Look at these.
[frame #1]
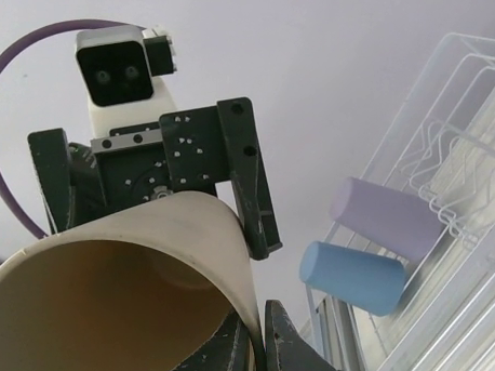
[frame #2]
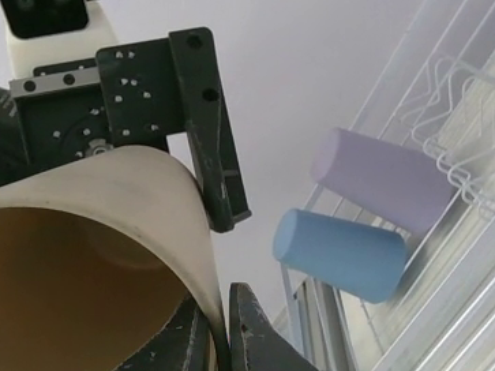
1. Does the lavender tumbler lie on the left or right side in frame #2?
right
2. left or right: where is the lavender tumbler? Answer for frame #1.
right
